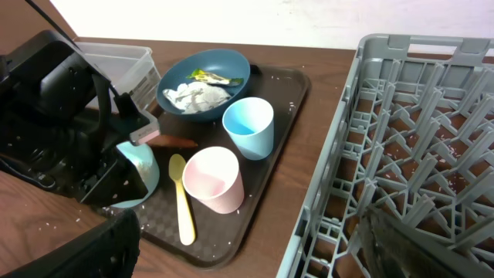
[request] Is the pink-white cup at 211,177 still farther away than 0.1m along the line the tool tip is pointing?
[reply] yes
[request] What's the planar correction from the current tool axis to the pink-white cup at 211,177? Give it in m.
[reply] Move 0.050m left and 0.136m down.
